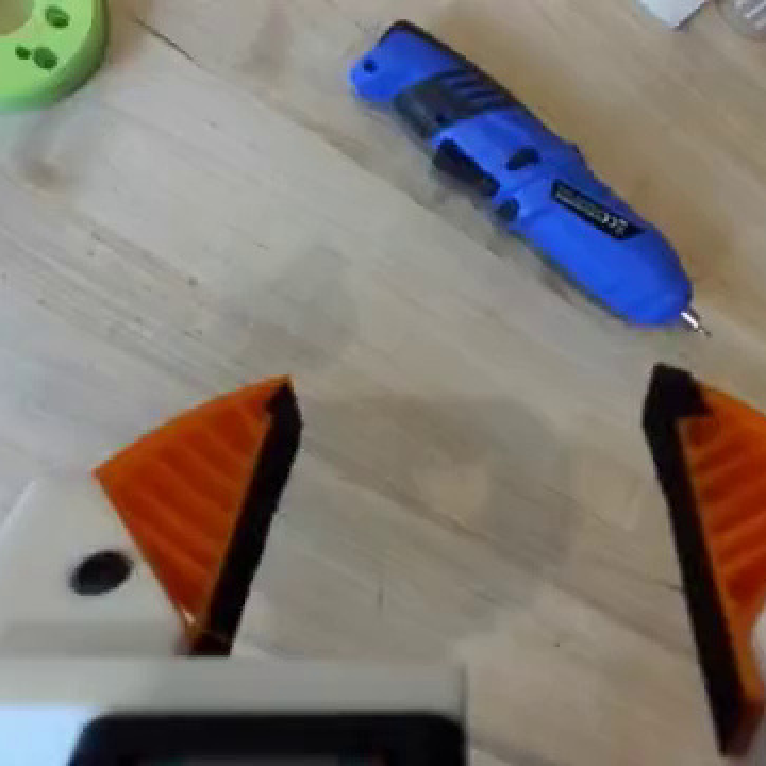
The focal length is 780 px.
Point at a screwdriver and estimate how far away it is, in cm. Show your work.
Position in the image: (528, 173)
Edge pixels: (504, 222), (571, 142)
Apparent size = √((571 − 504)² + (222 − 142)²) = 104 px
Actual size ≈ 5.3 cm
Depth = focal length × actual size / apparent size = 780 × 5.3 / 104 = 39.8 cm
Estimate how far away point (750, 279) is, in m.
0.47
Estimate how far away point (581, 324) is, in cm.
43.2
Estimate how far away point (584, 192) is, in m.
0.39
